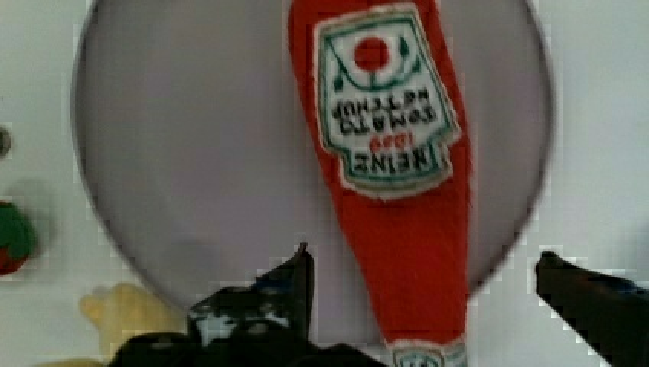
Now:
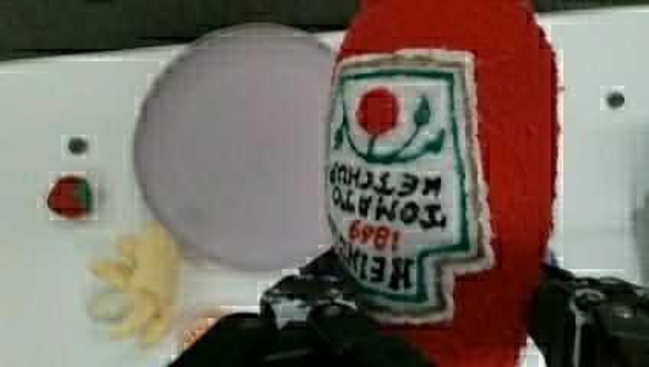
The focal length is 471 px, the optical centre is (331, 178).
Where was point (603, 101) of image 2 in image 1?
out of view
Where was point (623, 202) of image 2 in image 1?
out of view
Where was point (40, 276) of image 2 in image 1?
out of view
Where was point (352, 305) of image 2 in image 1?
on the gripper
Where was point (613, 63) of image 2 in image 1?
out of view
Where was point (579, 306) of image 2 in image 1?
on the gripper
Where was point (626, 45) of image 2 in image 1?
out of view
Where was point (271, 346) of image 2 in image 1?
on the gripper
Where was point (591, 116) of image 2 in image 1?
out of view
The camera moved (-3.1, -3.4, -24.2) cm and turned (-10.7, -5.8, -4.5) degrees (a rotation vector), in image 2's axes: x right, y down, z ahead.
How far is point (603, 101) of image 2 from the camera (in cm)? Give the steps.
Same point in image 1: out of view, so can't triangulate
Depth ≈ 45.1 cm
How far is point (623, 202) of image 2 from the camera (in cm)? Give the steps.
Same point in image 1: out of view, so can't triangulate
Depth ≈ 46.4 cm
